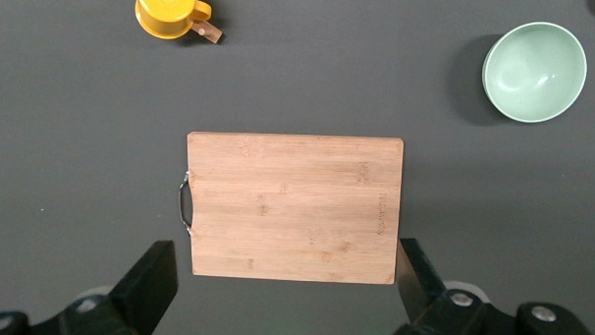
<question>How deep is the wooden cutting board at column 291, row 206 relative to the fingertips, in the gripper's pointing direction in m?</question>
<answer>Around 0.424 m.</answer>
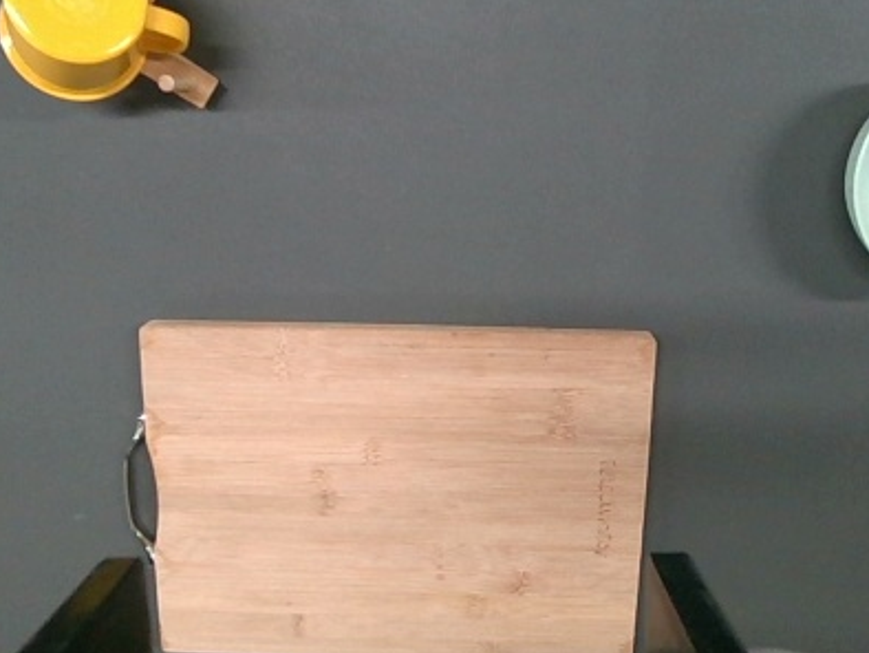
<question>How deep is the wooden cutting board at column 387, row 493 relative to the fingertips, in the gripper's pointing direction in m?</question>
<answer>Around 0.395 m.</answer>
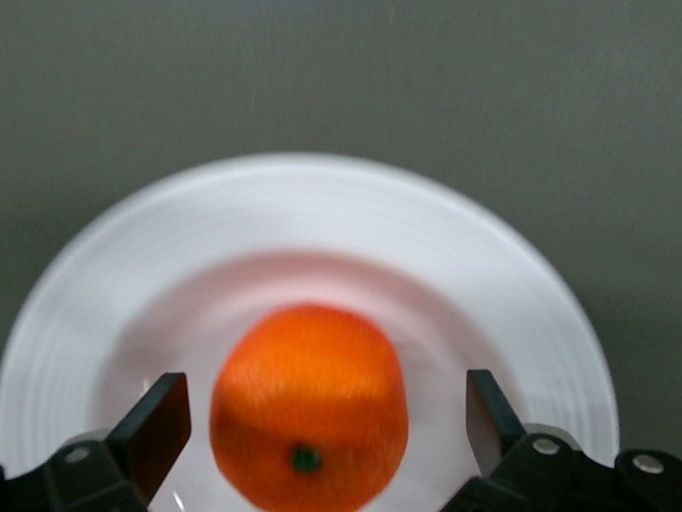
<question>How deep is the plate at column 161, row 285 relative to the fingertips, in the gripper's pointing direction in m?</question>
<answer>Around 0.006 m.</answer>
